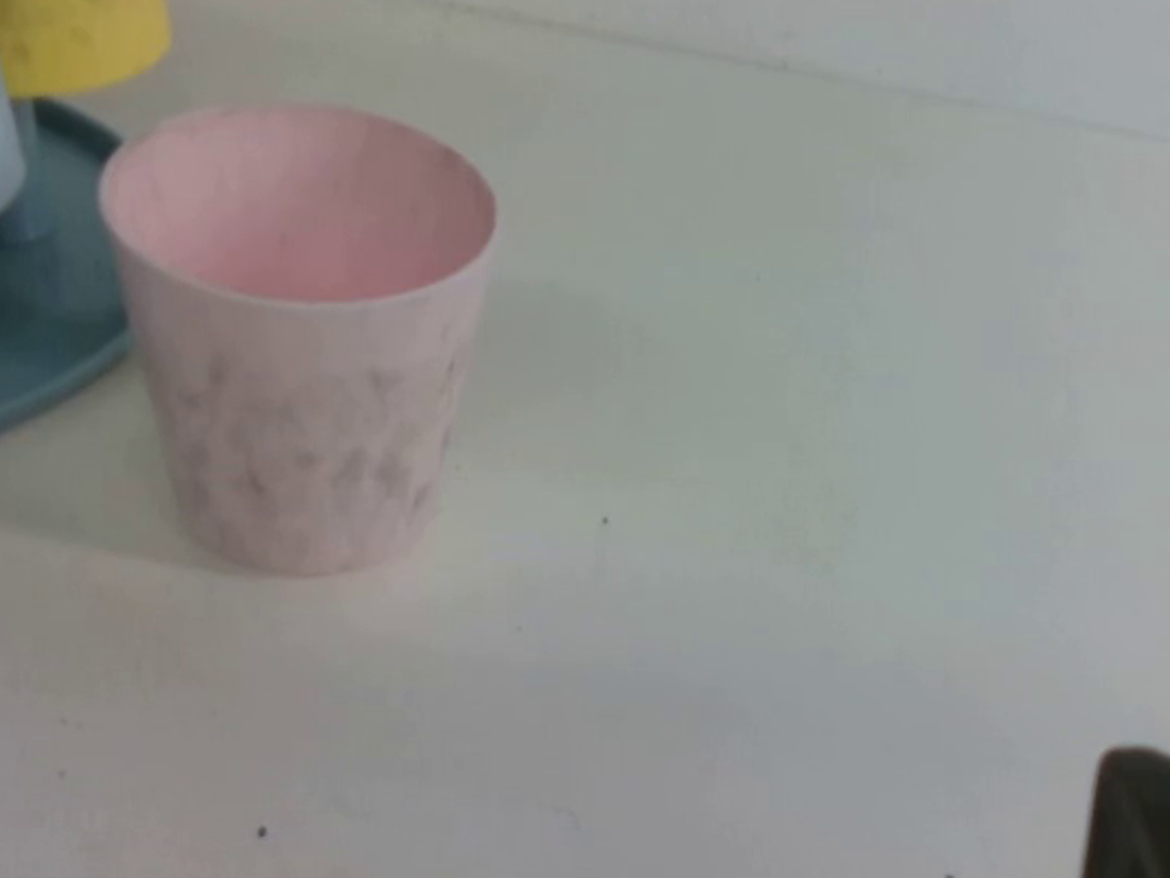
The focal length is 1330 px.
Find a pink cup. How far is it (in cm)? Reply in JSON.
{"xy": [305, 340], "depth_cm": 25.4}
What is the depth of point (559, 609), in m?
0.324
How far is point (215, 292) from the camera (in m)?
0.245
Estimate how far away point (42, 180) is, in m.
0.390
